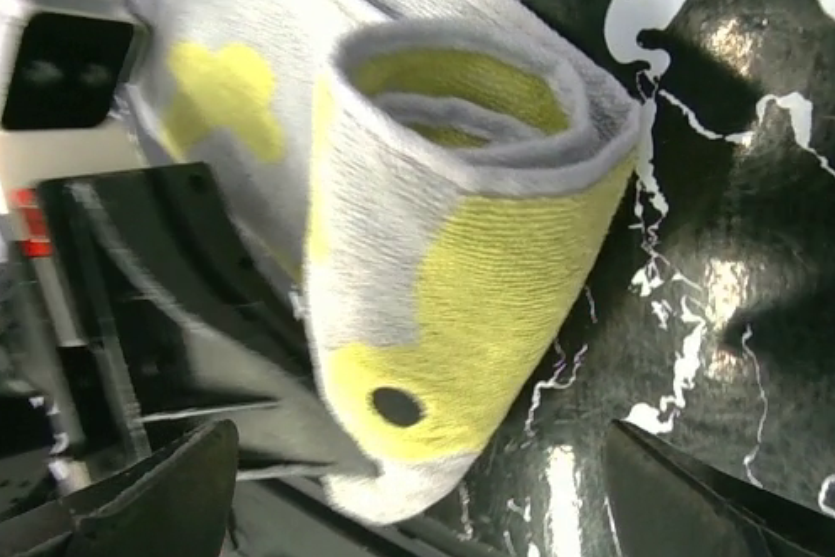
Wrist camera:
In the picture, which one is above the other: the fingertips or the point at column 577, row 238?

the point at column 577, row 238

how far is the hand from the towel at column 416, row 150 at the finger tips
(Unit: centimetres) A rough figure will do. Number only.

6

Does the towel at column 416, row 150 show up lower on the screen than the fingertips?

no

